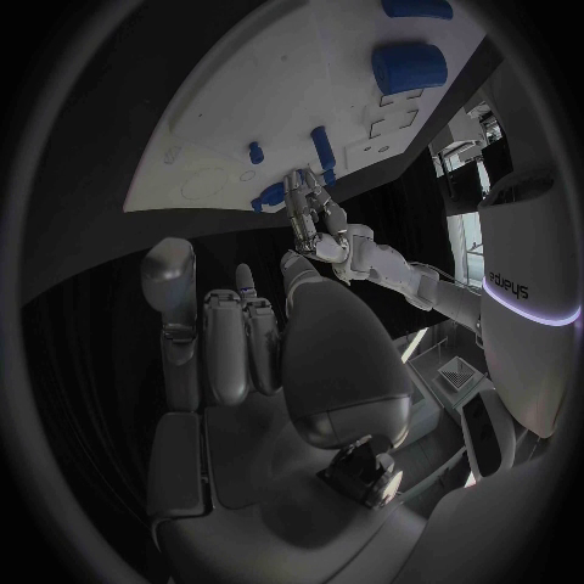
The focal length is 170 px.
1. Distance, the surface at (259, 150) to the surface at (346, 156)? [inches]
7.7 in
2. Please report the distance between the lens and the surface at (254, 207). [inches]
11.8 in
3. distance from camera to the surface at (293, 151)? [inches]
6.8 in
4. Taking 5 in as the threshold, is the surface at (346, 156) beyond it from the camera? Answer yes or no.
yes
